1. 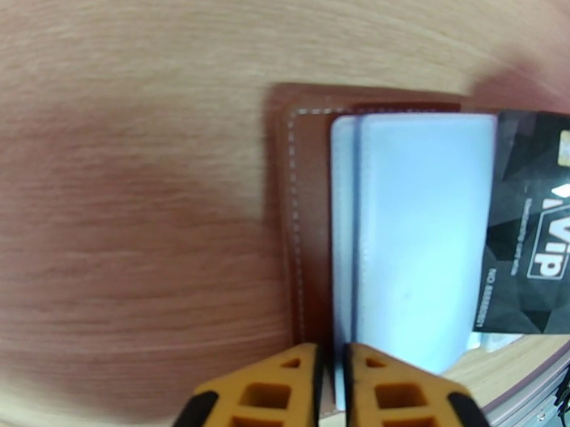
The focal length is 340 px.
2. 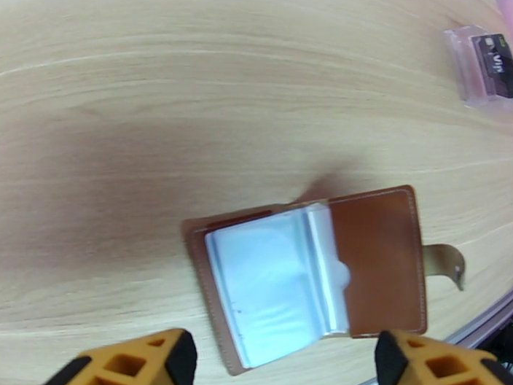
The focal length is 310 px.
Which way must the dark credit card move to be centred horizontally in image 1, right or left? left
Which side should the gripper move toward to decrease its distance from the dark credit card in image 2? right
